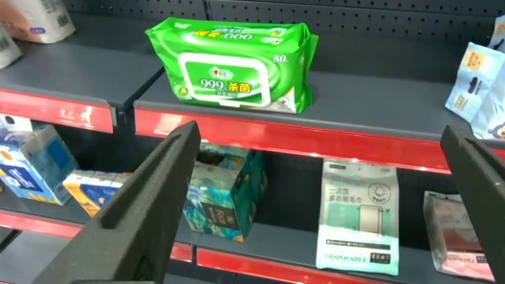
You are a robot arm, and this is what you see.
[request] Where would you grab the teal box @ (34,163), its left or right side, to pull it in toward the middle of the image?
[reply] right
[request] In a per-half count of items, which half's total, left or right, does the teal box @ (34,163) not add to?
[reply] right
